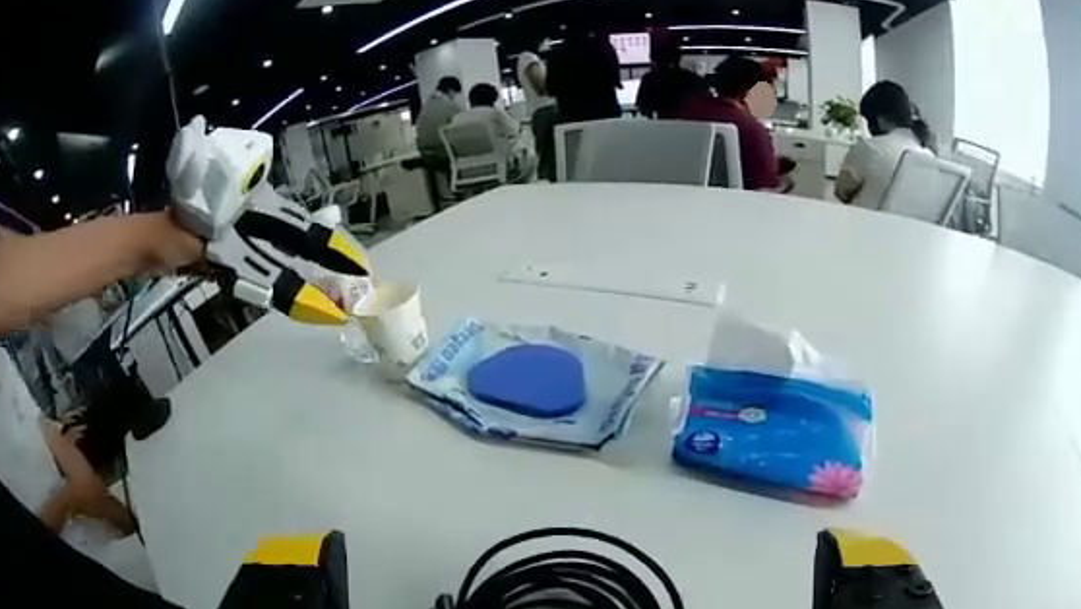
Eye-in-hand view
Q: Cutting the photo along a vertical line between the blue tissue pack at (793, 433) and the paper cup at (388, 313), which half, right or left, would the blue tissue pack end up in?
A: right
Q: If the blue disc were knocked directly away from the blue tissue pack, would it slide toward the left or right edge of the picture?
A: left
